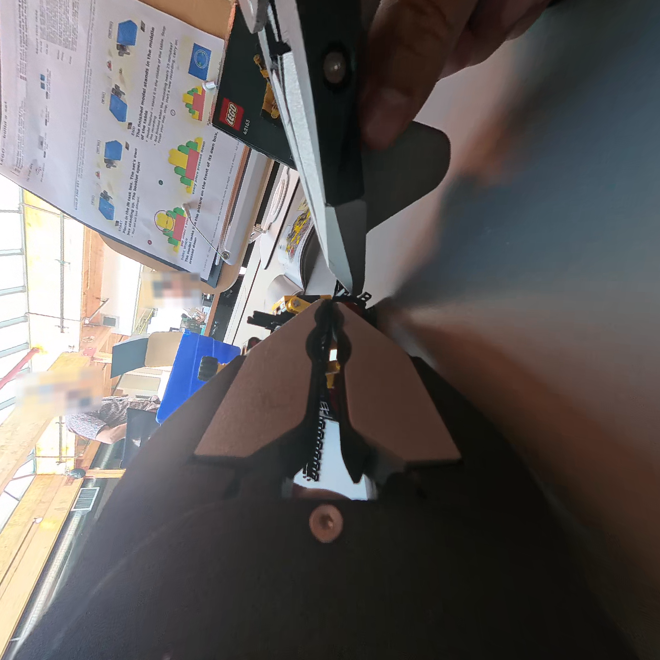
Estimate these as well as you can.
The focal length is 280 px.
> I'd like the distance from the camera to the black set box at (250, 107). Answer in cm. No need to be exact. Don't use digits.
twenty-eight centimetres
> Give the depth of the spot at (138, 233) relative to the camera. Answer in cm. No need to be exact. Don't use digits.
forty-two centimetres
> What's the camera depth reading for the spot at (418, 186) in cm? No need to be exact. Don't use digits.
twelve centimetres
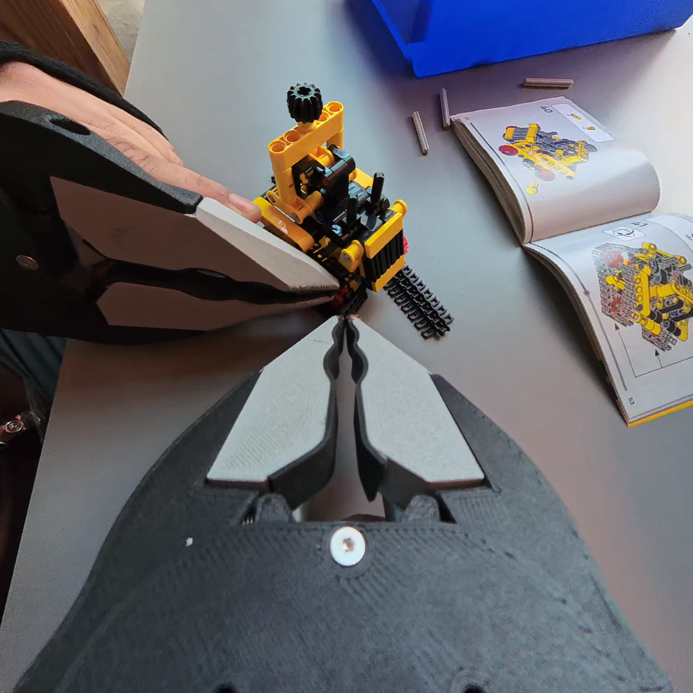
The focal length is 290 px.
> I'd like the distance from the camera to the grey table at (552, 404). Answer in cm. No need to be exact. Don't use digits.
sixteen centimetres
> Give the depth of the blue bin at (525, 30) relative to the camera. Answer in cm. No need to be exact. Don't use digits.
twenty-three centimetres
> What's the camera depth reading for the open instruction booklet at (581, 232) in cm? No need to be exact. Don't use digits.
nineteen centimetres
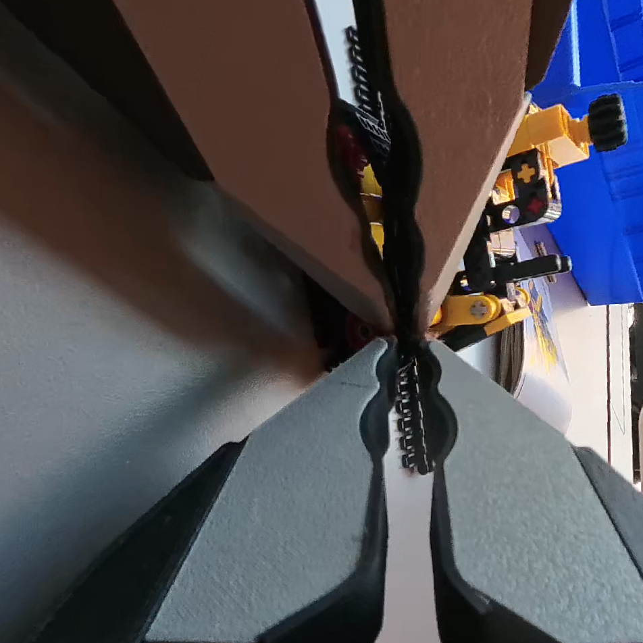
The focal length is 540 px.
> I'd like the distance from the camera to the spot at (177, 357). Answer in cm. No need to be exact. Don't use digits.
twelve centimetres
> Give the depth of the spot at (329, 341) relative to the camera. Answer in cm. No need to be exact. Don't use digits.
sixteen centimetres
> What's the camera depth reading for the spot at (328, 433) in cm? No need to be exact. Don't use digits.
ten centimetres
